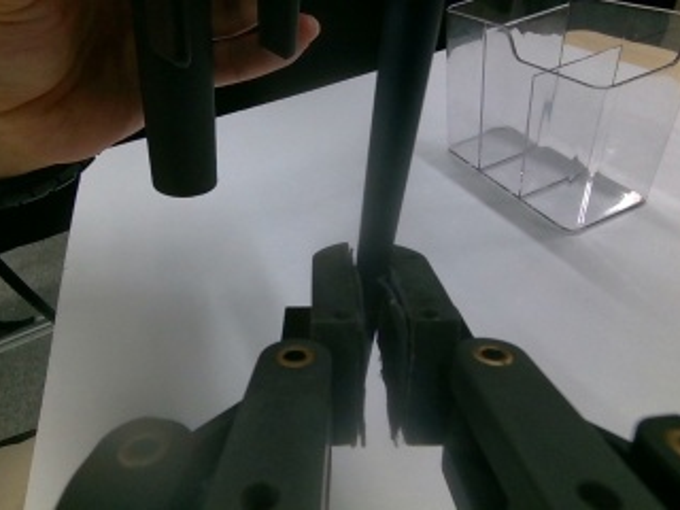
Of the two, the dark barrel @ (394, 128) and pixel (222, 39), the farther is pixel (222, 39).
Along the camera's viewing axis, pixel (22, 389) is 117.8 cm out.
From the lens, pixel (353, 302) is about 8.1 cm away.
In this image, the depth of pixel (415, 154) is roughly 35.7 cm.
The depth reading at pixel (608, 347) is 20.6 cm.
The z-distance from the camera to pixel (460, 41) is 28.6 cm.
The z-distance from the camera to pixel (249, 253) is 29.7 cm.
